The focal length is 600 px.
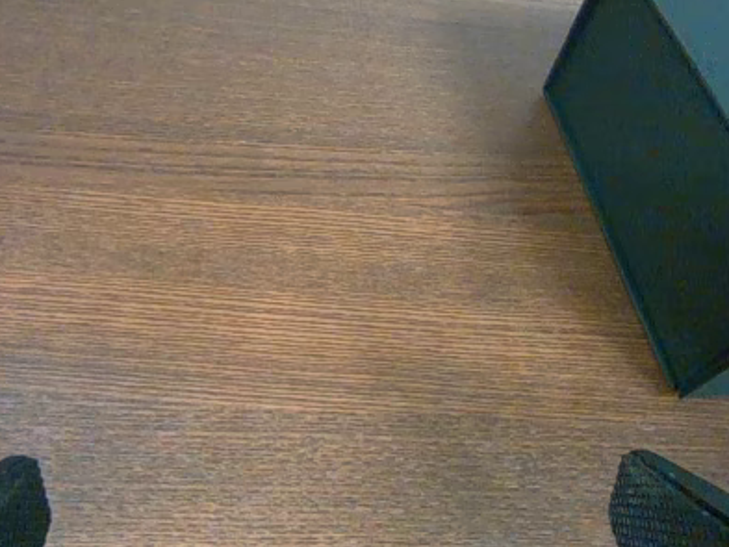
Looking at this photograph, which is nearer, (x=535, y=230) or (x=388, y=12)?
(x=535, y=230)

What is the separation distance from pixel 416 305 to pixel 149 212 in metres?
0.124

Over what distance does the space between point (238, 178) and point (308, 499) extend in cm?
14.7

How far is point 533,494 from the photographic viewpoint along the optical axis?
0.221 m

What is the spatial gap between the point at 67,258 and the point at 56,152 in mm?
60

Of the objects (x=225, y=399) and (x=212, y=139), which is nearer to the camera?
(x=225, y=399)

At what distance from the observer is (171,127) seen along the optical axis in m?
0.290

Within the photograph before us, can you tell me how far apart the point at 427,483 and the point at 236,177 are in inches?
6.25

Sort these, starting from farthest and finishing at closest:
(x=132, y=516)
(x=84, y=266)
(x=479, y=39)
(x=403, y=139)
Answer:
(x=479, y=39), (x=403, y=139), (x=84, y=266), (x=132, y=516)

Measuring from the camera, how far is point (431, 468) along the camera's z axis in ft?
0.724

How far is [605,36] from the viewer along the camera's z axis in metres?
0.285

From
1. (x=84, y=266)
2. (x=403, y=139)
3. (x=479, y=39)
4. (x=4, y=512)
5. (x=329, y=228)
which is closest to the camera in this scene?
(x=4, y=512)

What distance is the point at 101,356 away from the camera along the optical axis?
22.4 centimetres

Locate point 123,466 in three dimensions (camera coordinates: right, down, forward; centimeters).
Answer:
(-8.4, 6.7, 20.5)

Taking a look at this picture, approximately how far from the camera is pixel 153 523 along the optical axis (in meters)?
0.197

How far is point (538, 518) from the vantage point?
21.7 centimetres

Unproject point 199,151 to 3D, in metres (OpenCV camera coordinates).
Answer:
(-0.079, -0.059, 0.285)

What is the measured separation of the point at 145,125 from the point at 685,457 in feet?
0.907

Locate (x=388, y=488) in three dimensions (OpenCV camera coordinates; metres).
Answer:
(0.008, 0.077, 0.215)

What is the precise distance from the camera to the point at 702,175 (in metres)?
0.227

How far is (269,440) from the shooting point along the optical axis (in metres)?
0.217

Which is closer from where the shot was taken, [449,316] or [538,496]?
[538,496]

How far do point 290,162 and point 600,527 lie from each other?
0.658 ft
